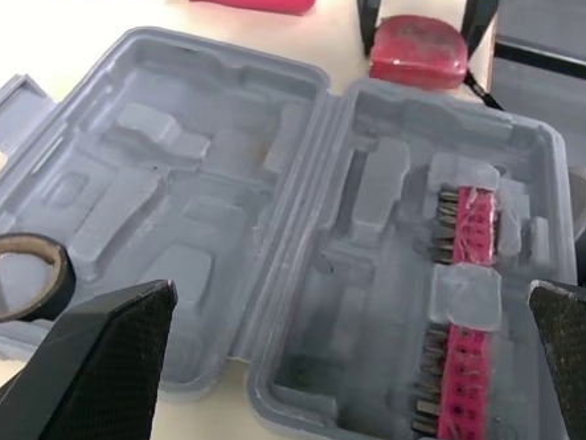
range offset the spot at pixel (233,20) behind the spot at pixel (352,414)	17.6cm
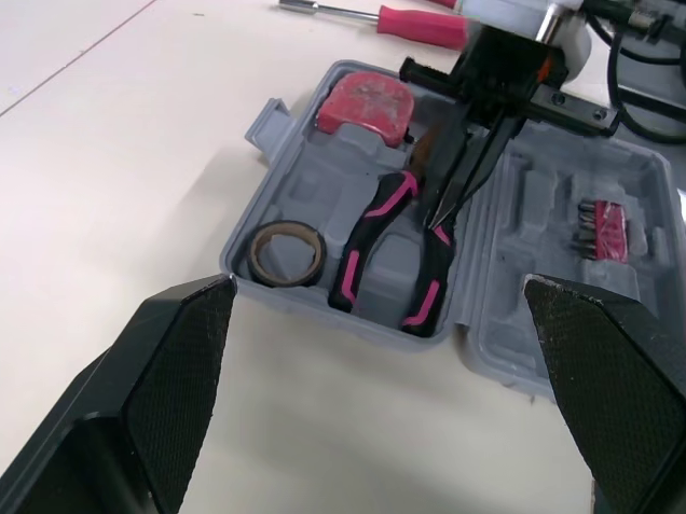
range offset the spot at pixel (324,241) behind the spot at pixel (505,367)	4.2cm
